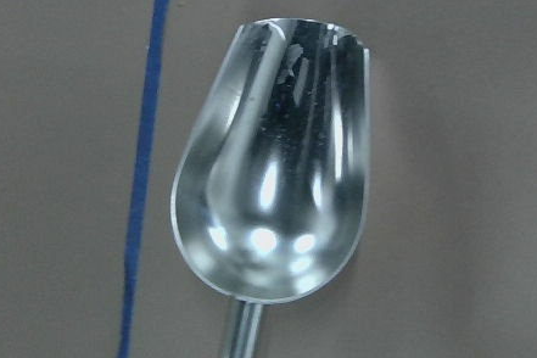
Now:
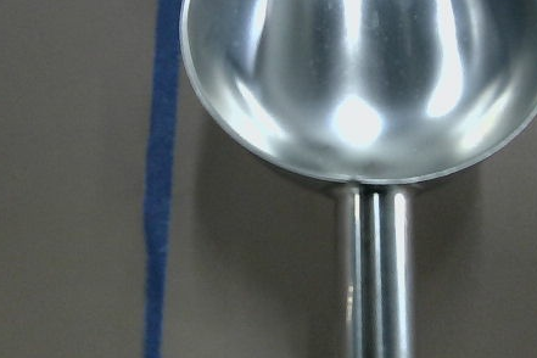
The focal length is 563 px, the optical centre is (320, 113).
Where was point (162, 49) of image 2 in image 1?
[139, 158]
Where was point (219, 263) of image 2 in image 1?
[162, 291]
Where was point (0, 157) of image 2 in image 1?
[48, 210]
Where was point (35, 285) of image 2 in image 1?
[66, 285]
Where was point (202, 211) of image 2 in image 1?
[155, 260]
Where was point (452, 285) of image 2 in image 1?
[290, 328]
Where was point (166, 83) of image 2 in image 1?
[140, 180]
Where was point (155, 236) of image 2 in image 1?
[129, 270]
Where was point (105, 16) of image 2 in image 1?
[108, 132]
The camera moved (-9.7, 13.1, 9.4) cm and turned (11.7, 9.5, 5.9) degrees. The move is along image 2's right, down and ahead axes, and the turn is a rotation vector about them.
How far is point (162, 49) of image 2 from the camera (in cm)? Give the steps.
Same point in image 1: (139, 158)
Lens distortion: small
Without the rotation = (139, 158) rotated by (-11.7, -9.5, -5.9) degrees = (31, 311)
Disparity in y = 311 − 49 = 262 px
Pixels from centre = 311 − 113 = 198 px
Depth = (focal length × move down − pixels from centre × move ahead) / disparity = (563 × 13.1 − 198 × 9.4) / 262 = (7375.3 − 1861.2) / 262 = 5514.1 / 262 = 21.0 cm
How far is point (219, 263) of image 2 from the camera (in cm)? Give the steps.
Same point in image 1: (162, 291)
Lens distortion: small
Without the rotation = (162, 291) rotated by (-11.7, -9.5, -5.9) degrees = (63, 469)
Disparity in y = 469 − 263 = 206 px
Pixels from centre = 469 − 113 = 356 px
Depth = (focal length × move down − pixels from centre × move ahead) / disparity = (563 × 13.1 − 356 × 9.4) / 206 = (7375.3 − 3346.4) / 206 = 4028.9 / 206 = 19.6 cm
